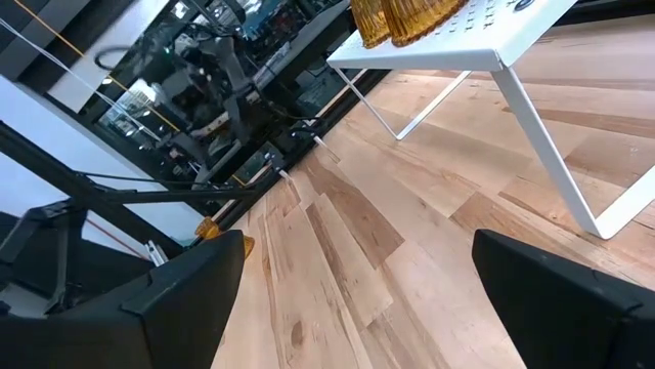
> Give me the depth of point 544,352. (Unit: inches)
Roughly 3.0 inches.
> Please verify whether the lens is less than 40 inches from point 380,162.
Yes.
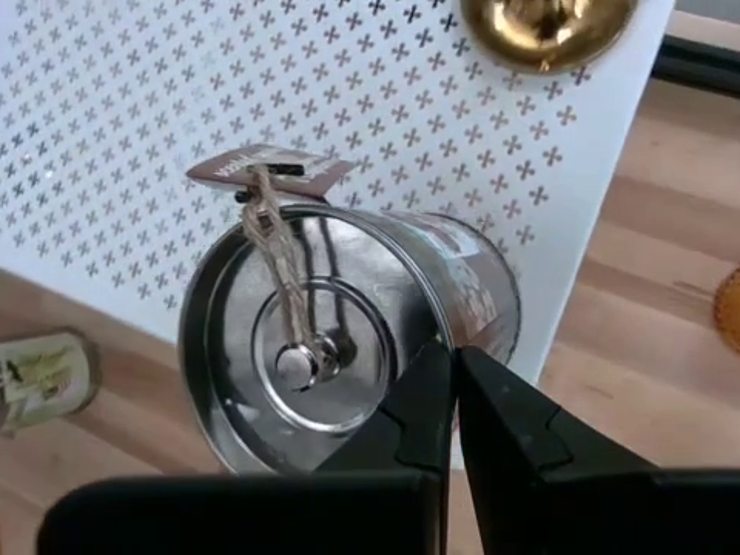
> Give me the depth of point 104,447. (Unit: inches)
Roughly 18.2 inches.
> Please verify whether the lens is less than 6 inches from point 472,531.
No.
